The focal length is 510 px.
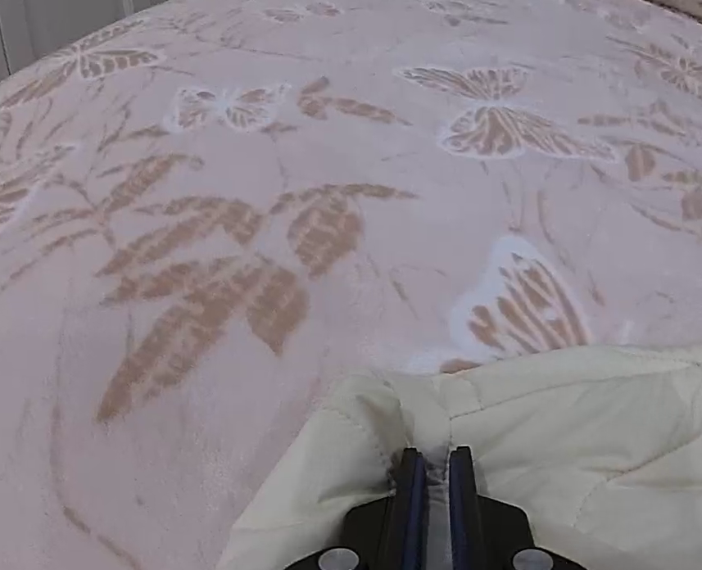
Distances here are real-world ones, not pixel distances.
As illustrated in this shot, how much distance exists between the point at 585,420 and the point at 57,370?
0.498 ft

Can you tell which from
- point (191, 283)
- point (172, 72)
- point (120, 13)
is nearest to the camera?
point (191, 283)

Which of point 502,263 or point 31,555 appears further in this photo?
point 502,263

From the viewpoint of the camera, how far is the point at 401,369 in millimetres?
138

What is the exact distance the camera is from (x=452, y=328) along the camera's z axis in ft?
0.491

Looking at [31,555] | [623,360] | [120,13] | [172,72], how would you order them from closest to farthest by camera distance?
[31,555] → [623,360] → [172,72] → [120,13]

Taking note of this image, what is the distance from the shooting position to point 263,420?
125 mm

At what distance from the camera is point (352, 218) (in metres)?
0.184

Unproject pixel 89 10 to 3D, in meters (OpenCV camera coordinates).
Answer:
(-0.590, -0.601, 0.875)

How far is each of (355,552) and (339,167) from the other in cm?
16.1

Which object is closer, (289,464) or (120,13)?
(289,464)

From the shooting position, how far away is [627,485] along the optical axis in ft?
0.361

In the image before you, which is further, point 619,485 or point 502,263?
point 502,263

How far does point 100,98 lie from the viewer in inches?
10.00

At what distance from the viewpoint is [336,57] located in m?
0.301

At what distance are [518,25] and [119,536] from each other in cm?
48.0

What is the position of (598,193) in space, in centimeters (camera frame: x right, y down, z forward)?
(11.2, -4.5, 21.1)

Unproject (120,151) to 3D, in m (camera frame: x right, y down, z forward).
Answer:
(-0.109, -0.063, 0.214)

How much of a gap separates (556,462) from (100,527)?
0.383 feet

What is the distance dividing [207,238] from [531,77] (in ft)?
0.824

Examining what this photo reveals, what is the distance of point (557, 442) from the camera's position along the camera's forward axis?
0.389 feet

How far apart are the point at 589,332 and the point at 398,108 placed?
0.516ft

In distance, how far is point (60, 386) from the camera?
12.8cm
